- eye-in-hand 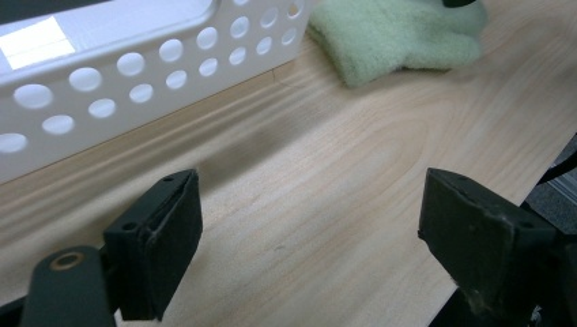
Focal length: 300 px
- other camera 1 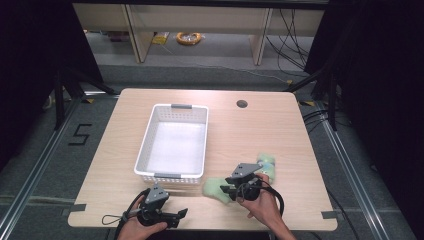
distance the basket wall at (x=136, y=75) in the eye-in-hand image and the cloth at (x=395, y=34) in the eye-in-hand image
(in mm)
156 millimetres.

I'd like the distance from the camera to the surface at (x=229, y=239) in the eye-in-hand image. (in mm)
116 millimetres.

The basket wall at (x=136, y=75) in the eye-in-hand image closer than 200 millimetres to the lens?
Yes.

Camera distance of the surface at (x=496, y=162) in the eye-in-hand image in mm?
160 millimetres.

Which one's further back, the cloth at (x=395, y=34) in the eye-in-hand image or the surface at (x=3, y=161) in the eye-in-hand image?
The cloth at (x=395, y=34) in the eye-in-hand image.

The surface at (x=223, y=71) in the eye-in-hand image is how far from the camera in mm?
136 millimetres.

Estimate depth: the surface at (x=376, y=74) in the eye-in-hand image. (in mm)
174 millimetres.

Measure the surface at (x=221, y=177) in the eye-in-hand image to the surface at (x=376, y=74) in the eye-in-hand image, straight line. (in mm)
110 millimetres.

